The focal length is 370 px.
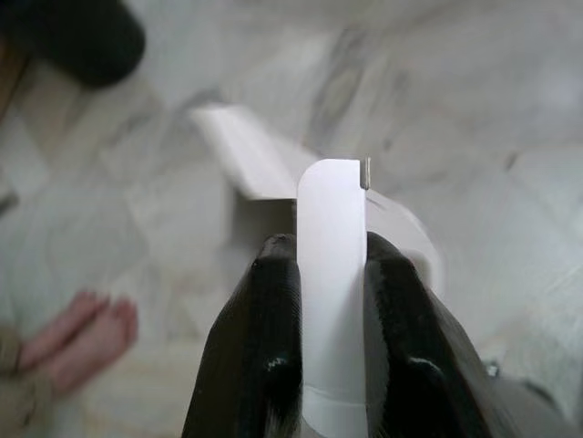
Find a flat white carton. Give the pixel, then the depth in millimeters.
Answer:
[332,275], 82 millimeters

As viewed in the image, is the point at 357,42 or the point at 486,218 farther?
the point at 357,42

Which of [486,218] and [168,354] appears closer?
[486,218]

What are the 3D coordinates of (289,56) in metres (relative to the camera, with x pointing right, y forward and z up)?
(-0.012, 0.870, 0.375)

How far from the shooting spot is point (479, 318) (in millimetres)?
618

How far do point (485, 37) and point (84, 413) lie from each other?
1252 millimetres

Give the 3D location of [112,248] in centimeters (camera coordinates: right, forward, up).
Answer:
(-42.5, 86.2, -7.7)

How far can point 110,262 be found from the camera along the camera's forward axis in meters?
0.856

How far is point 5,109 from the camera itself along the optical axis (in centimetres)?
100.2

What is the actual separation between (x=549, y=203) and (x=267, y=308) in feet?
2.384

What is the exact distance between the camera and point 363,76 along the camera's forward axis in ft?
2.738

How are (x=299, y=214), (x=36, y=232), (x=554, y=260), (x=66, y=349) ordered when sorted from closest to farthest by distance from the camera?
(x=299, y=214) < (x=554, y=260) < (x=66, y=349) < (x=36, y=232)

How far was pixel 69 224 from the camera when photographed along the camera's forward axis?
2.960 feet

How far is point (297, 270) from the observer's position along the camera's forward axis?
75 millimetres

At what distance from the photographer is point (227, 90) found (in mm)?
881

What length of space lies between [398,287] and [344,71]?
0.851 metres

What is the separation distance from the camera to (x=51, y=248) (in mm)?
901

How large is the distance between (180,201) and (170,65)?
361 millimetres
